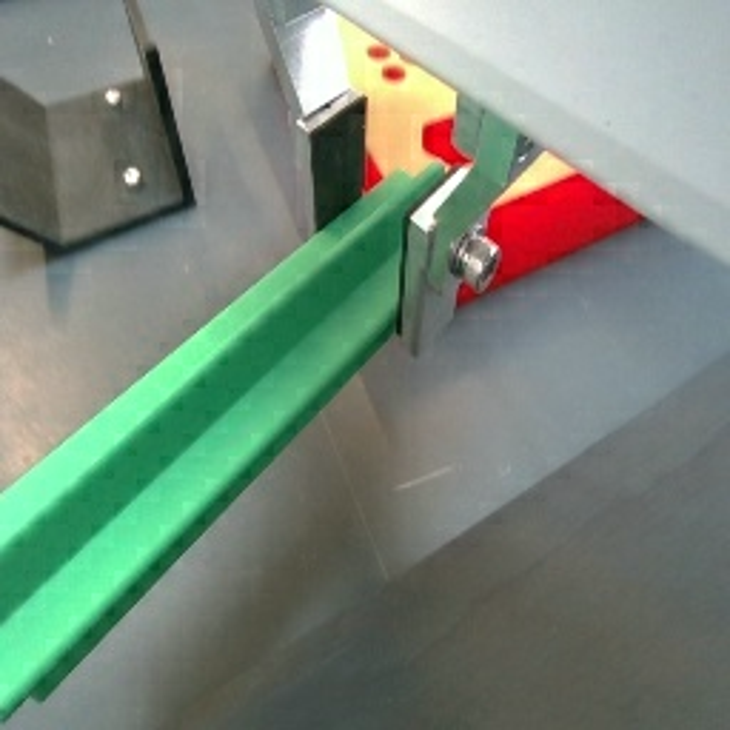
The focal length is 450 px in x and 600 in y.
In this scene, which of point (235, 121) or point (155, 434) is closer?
point (155, 434)

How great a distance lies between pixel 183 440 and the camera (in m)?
0.12

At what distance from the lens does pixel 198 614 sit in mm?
172

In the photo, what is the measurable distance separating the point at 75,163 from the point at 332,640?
27.5cm

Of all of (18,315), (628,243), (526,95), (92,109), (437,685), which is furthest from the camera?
(92,109)

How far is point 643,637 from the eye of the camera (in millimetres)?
111

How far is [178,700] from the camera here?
0.522ft

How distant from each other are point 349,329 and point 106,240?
0.652ft

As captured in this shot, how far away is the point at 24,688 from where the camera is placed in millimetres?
92

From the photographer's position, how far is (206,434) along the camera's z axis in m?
0.12

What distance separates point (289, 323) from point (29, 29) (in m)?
0.41

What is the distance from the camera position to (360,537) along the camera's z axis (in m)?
0.19

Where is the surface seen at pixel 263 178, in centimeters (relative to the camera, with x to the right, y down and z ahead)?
(-6.1, -9.2, 29.1)

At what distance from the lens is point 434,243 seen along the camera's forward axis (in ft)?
0.39

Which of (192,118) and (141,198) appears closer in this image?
(141,198)

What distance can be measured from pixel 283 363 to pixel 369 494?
0.272ft

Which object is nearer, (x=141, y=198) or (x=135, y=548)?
(x=135, y=548)

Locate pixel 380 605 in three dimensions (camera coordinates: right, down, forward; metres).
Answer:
(0.009, 0.065, 0.160)

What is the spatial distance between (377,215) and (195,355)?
68mm

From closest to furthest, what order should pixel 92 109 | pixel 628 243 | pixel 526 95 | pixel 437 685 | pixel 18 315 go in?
pixel 526 95 < pixel 437 685 < pixel 18 315 < pixel 628 243 < pixel 92 109

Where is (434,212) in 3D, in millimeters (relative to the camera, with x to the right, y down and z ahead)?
(20, -29, 115)

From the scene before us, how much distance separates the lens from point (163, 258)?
0.845ft

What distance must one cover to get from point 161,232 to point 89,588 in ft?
0.66
